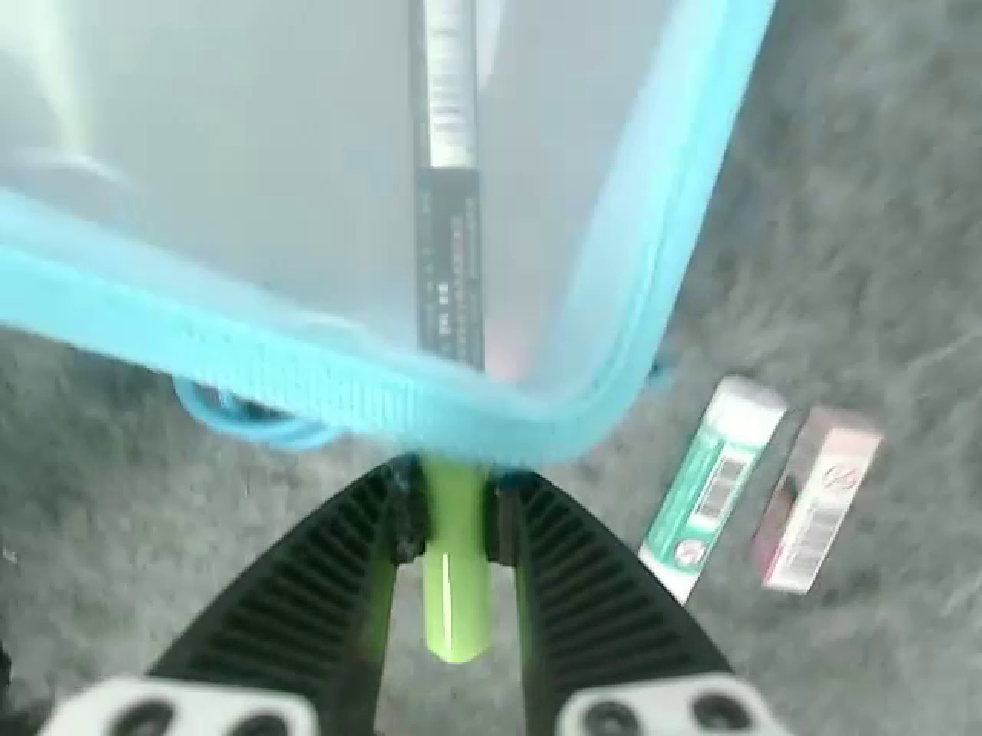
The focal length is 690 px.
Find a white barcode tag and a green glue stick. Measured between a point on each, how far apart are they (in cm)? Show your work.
White barcode tag: pixel (717, 497), depth ≈ 20.4 cm
Green glue stick: pixel (741, 417), depth ≈ 19.5 cm
Difference in the image plane ≈ 2.5 cm
Depth difference = 20.4 - 19.5 = 0.9 cm
Distance = sqrt(difference in the image plane^2 + depth difference^2) = sqrt(2.5^2 + 0.9^2) = 2.7 cm
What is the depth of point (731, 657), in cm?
25.2
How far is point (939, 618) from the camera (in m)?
0.246
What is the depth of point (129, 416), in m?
0.213
